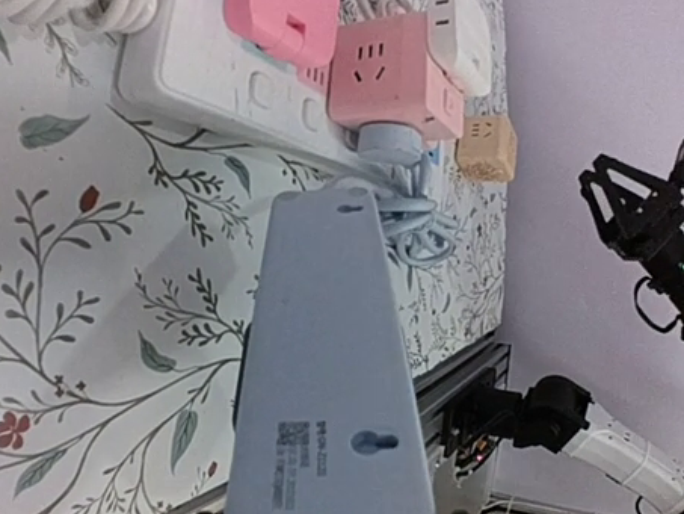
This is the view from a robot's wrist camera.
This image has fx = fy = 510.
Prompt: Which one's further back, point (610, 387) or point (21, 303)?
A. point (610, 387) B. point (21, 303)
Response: A

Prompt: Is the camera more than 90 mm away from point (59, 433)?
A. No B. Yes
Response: B

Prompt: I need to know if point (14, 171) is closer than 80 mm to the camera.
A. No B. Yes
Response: A

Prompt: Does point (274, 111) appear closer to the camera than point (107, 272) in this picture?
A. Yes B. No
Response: B

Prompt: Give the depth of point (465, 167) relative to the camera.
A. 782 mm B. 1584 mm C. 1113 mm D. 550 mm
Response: D

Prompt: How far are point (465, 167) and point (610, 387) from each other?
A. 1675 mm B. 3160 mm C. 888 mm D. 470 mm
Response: D

